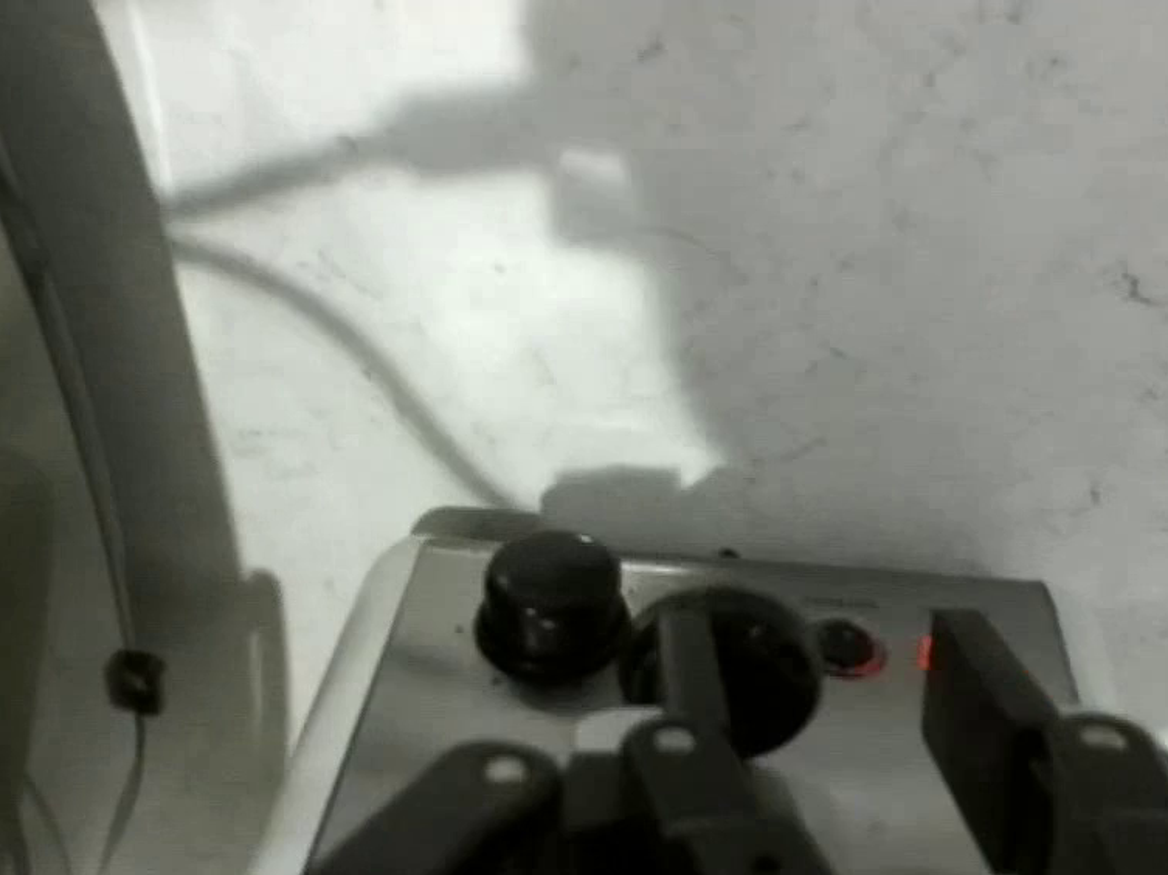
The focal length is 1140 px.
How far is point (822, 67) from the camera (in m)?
0.19
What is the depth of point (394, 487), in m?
0.26
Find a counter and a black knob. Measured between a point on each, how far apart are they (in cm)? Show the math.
Counter: pixel (933, 328), depth ≈ 22.1 cm
Black knob: pixel (552, 604), depth ≈ 20.4 cm
Offset across the image ≈ 9.0 cm
Depth offset = 22.1 - 20.4 = 1.7 cm
Straight-line distance = √(offset across the image² + depth offset²) = √(9.0² + 1.7²) = 9.2 cm
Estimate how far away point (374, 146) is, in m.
0.21
